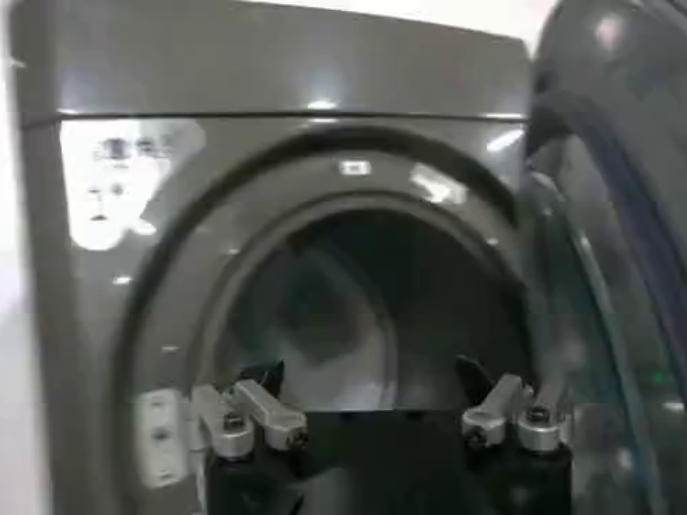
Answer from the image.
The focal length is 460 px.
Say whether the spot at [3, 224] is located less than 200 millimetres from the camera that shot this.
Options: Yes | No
No
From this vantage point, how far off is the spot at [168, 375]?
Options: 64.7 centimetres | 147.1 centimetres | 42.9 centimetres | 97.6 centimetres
42.9 centimetres
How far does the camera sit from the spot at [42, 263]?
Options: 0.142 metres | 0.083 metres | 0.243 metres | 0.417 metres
0.417 metres
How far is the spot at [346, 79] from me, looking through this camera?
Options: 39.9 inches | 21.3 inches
21.3 inches
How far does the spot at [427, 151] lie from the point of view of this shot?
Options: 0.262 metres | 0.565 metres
0.565 metres
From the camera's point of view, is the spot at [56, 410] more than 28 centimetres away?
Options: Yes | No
Yes
